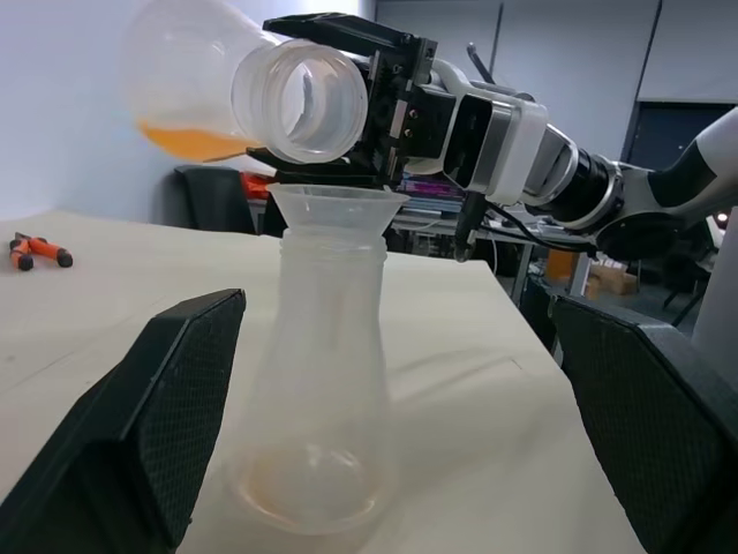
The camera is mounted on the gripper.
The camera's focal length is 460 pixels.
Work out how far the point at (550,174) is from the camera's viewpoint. 12 inches
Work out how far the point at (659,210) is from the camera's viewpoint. 13 inches
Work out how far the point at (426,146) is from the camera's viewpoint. 9 inches
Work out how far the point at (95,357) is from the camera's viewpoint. 14 inches
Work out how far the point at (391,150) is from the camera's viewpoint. 8 inches
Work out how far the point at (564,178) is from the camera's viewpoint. 12 inches
